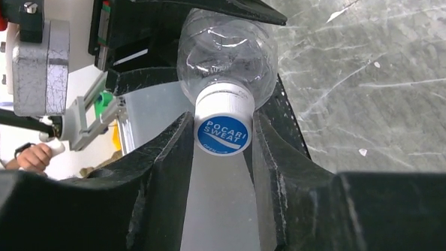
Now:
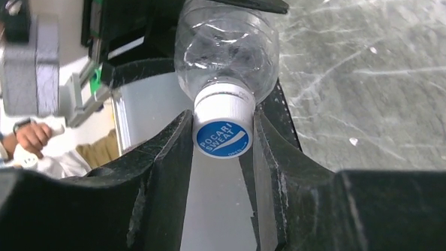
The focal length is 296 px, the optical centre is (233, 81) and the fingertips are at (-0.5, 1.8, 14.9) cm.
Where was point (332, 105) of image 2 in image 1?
[340, 118]
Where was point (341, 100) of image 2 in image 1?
[348, 113]
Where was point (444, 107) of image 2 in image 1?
out of view
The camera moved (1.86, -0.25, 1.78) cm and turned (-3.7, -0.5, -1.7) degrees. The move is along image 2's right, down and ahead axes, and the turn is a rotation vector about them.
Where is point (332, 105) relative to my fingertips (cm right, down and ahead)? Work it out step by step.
Match in image 1: (340, 118)
Lens distortion: small
Without the rotation = (340, 118) rotated by (3.7, 0.5, 1.7) degrees = (341, 102)
Shift in x = 341 − 332 = 9 px, too small to triangulate
Depth ≈ 36.2 cm
Right of the camera = (x − centre x) × depth / focal length = (332 − 233) × 36.2 / 296 = 12.1 cm
Down from the camera = (y − centre y) × depth / focal length = (105 − 81) × 36.2 / 296 = 2.9 cm
Offset = (right, down, depth) − fingertips = (12.1, 2.9, 36.2) − (-0.5, 1.8, 14.9) = (12.6, 1.1, 21.3) cm
Between the fingers? no
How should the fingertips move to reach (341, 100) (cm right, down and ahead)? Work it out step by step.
Match in image 1: (348, 113)
Lens distortion: small
Without the rotation = (348, 113) rotated by (3.7, 0.5, 1.7) degrees = (350, 97)
Shift in x = 350 − 341 = 9 px, too small to triangulate
Depth ≈ 35.3 cm
Right of the camera = (x − centre x) × depth / focal length = (341 − 233) × 35.3 / 296 = 12.9 cm
Down from the camera = (y − centre y) × depth / focal length = (100 − 81) × 35.3 / 296 = 2.3 cm
Offset = (right, down, depth) − fingertips = (12.9, 2.3, 35.3) − (-0.5, 1.8, 14.9) = (13.4, 0.5, 20.4) cm
Between the fingers? no
